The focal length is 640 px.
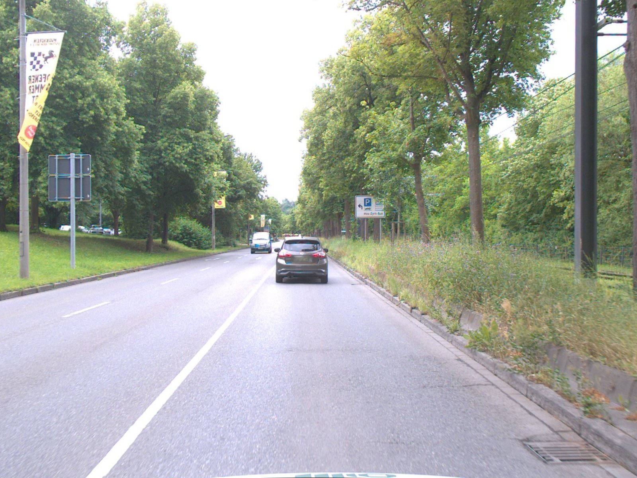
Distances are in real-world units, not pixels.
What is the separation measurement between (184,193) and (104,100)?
50.9 ft

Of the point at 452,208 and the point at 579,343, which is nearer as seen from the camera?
the point at 579,343

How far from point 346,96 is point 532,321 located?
30.9 m

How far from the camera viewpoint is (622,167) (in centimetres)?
3925

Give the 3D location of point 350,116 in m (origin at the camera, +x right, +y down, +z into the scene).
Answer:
(1.91, -7.00, 38.42)

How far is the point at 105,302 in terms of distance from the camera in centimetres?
1504

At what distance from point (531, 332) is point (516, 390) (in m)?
0.68

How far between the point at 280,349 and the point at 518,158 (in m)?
52.1

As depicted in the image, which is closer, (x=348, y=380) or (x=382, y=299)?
(x=348, y=380)

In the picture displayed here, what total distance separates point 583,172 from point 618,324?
7835mm

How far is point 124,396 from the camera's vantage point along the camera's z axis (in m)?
6.17

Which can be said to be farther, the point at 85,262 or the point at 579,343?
the point at 85,262

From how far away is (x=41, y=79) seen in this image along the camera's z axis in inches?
791

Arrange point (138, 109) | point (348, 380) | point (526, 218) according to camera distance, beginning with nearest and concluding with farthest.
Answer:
point (348, 380), point (138, 109), point (526, 218)

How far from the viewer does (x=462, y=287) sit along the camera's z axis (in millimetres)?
10881

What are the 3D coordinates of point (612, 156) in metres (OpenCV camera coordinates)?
(18.24, -4.90, 40.10)

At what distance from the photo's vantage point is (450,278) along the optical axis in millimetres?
11433

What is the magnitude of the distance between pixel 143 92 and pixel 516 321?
133 feet

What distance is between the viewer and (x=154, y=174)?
4261cm

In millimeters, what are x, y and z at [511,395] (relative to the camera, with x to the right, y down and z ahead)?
(1917, 1476, 6400)

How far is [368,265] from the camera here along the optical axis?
26.4m

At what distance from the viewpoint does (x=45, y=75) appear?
20.1 meters

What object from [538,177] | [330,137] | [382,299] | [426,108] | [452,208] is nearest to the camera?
[382,299]
